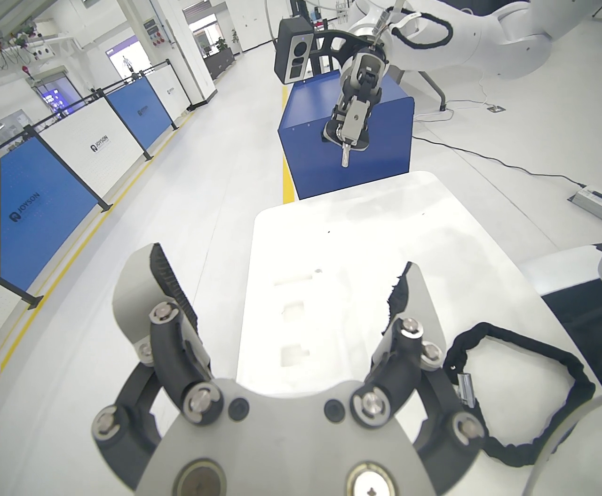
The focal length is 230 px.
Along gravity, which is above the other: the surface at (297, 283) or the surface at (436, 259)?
surface at (297, 283)

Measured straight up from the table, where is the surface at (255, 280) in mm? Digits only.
34

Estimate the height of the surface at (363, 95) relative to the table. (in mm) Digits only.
368

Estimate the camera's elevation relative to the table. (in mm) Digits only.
454

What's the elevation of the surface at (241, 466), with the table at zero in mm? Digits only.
392

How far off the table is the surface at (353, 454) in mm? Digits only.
385

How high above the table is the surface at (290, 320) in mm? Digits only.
30

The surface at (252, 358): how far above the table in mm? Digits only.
34

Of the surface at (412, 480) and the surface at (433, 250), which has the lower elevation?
surface at (433, 250)

